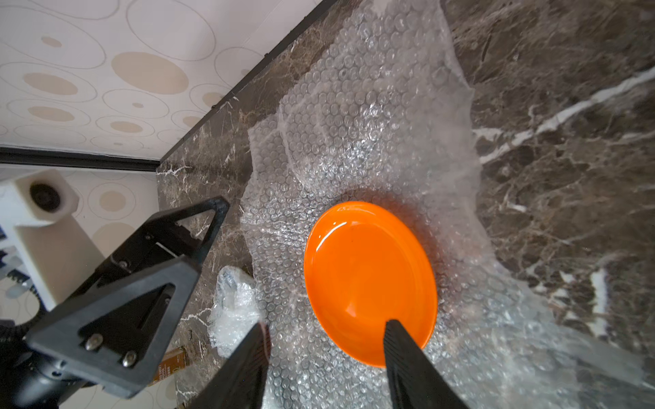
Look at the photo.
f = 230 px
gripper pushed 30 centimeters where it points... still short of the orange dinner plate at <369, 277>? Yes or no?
no
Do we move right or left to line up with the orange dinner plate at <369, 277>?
That's right.
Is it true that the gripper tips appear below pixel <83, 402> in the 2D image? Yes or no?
No.
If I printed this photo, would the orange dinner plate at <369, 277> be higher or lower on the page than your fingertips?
In the photo, the orange dinner plate at <369, 277> appears higher than the fingertips.
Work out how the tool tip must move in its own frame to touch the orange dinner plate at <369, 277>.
It's 4.4 centimeters to the right, 8.6 centimeters down and 12.1 centimeters forward in the gripper's frame.
